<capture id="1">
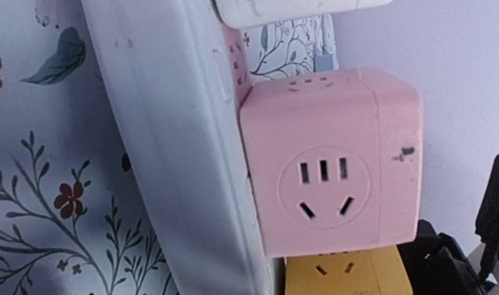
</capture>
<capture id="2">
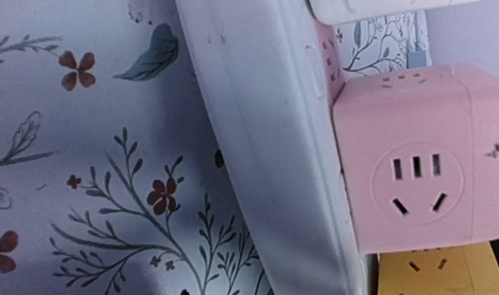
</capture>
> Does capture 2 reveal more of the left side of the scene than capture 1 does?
yes
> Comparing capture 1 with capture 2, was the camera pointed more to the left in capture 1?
no
